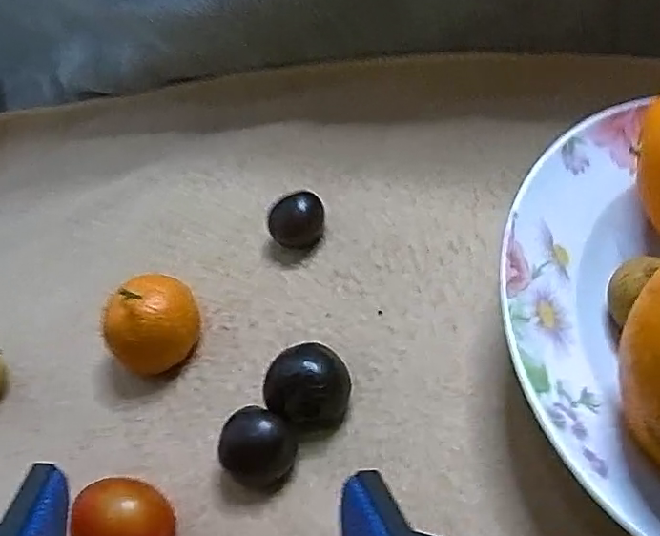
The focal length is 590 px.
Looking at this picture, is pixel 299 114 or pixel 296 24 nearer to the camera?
pixel 296 24

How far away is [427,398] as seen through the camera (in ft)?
0.584

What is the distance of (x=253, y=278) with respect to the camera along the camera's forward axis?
23.1 cm

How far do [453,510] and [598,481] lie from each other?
0.154 ft

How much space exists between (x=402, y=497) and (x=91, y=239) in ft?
0.658

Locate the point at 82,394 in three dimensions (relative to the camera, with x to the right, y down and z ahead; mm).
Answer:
(-97, 50, 214)

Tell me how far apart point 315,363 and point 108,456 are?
0.085 m

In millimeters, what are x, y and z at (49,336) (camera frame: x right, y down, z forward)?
(-125, 29, 240)

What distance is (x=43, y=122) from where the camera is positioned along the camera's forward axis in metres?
0.356

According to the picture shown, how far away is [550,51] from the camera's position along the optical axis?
0.244 metres

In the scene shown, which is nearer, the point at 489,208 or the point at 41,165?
the point at 489,208

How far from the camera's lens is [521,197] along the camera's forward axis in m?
0.181

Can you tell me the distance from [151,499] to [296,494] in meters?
0.043

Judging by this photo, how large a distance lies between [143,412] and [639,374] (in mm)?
164

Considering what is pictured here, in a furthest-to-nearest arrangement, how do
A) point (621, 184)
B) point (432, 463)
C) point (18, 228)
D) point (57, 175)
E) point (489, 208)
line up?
point (57, 175) > point (18, 228) > point (489, 208) > point (621, 184) > point (432, 463)

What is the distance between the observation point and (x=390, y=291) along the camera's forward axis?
0.209 meters

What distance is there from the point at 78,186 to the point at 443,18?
0.706ft

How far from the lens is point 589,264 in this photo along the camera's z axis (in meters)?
0.178

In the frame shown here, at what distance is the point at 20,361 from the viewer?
235mm

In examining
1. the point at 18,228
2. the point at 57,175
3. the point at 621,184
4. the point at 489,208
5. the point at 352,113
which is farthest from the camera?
the point at 57,175

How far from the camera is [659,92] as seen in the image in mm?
226

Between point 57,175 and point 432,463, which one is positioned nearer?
point 432,463

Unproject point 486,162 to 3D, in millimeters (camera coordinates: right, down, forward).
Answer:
(66, -44, 237)
